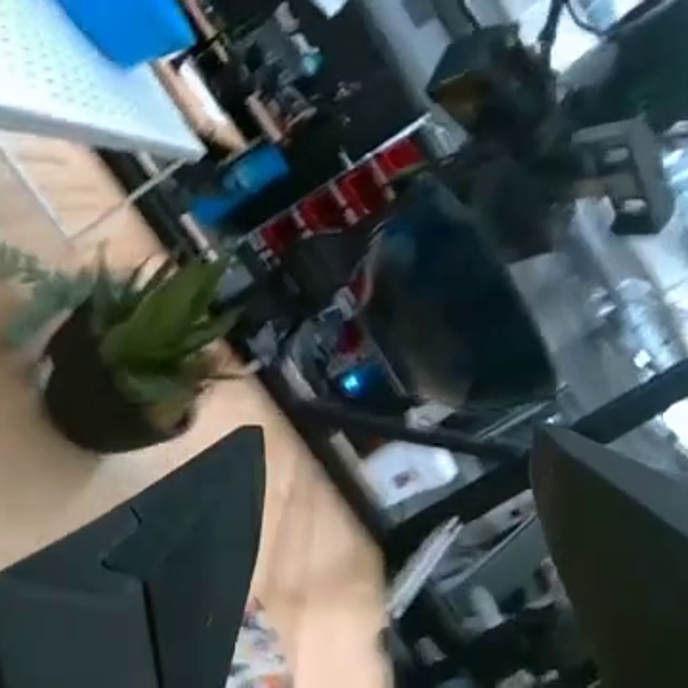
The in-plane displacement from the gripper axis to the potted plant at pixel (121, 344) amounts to 13.4cm to the left and 5.7cm down.
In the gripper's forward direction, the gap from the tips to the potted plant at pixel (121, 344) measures 22.0cm.
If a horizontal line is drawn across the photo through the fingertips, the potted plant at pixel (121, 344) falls above it.
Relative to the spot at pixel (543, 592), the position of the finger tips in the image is higher.
